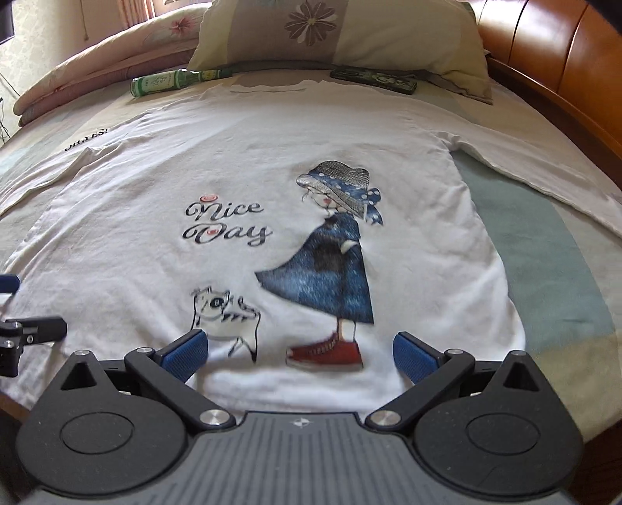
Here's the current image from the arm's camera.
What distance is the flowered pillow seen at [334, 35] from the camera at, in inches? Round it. It's about 17 inches away.
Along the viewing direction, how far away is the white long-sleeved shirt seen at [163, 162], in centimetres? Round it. Close to 27 centimetres.
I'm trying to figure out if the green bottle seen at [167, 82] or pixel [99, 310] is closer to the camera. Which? Looks like pixel [99, 310].
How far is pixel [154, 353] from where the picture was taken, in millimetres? About 92 millimetres from the camera.
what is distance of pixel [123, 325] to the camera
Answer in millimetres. 158 millimetres or so.
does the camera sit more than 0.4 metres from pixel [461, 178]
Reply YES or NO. NO
